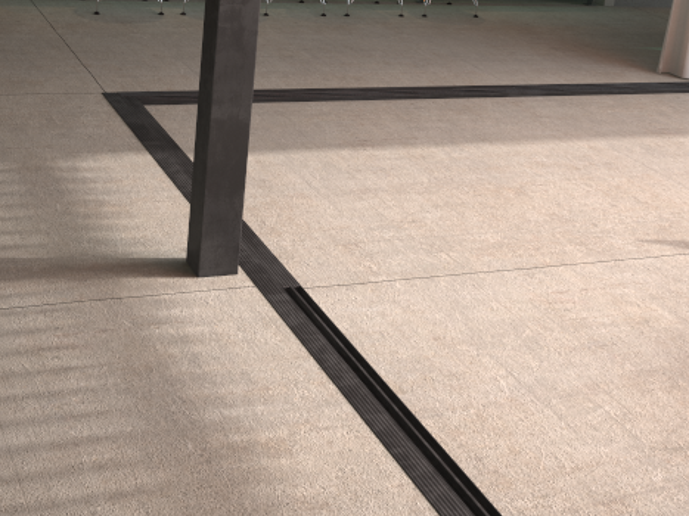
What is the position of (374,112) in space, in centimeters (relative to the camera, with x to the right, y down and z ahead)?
(13, -63, 569)

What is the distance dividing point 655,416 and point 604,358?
31 centimetres

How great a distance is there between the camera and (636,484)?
307cm

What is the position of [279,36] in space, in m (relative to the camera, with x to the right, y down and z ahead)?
(-0.35, -1.16, 6.80)

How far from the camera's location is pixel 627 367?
11.9ft

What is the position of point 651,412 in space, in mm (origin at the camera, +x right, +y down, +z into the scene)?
(783, 388, 3395)

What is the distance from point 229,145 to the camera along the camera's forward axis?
12.2 feet

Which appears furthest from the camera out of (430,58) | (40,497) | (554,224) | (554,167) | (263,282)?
(430,58)

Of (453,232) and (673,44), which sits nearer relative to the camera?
(453,232)

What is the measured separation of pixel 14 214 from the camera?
4.17 m

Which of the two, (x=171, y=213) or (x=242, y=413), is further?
(x=171, y=213)

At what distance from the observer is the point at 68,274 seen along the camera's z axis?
3.79 m

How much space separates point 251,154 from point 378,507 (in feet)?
7.80

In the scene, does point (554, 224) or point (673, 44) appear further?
point (673, 44)

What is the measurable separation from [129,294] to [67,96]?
1943 millimetres

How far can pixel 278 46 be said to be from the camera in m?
6.58

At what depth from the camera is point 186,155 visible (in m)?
4.85

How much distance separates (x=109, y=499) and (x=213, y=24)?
1387mm

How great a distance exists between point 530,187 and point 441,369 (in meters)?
1.60

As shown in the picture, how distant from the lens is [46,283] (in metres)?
3.72

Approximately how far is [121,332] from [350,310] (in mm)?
669

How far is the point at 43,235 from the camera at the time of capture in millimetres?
4042

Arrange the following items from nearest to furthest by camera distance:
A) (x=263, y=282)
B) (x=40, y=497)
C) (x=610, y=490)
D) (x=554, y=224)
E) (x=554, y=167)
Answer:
1. (x=40, y=497)
2. (x=610, y=490)
3. (x=263, y=282)
4. (x=554, y=224)
5. (x=554, y=167)
